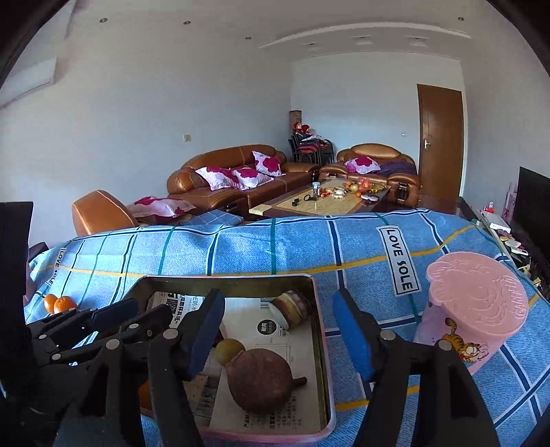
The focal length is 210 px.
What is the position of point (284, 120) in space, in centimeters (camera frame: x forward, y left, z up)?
(378.1, -14.9, 232.2)

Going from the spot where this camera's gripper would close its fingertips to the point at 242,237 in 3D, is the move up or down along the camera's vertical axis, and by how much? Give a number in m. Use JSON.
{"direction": "up", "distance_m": 0.036}

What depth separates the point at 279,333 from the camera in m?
0.191

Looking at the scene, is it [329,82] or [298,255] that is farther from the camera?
[329,82]

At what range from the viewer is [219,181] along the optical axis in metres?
2.078

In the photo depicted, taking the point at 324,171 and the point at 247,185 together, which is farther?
the point at 324,171

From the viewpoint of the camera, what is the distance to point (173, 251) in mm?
268

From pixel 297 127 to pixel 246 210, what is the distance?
7.889 ft

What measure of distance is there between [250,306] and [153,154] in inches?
98.88

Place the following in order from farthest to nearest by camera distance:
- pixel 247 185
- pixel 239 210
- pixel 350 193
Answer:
pixel 247 185, pixel 239 210, pixel 350 193

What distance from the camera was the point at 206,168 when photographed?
2175 millimetres

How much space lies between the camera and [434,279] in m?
0.123

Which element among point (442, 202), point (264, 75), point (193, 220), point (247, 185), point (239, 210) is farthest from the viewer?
point (264, 75)

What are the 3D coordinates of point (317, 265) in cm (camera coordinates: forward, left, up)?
(24.2, -4.7, -3.3)

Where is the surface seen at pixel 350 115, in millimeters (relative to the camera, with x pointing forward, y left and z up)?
(3340, -1377, 2282)

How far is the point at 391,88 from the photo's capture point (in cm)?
269.3

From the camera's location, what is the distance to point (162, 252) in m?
0.269

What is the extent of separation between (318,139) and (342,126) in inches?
23.59

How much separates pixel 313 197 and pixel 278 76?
3366mm

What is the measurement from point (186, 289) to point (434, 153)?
13.674ft

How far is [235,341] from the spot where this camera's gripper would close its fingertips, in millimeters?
78

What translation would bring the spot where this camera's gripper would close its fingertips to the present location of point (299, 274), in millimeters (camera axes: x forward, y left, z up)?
(74, -21, 0)

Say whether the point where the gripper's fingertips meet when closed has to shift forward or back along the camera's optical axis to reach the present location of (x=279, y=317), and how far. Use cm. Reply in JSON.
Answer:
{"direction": "forward", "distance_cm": 6.1}

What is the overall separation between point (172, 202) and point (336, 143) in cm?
338.1

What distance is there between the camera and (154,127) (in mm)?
1918

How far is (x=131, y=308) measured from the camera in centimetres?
15.1

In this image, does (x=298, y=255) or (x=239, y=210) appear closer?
(x=298, y=255)
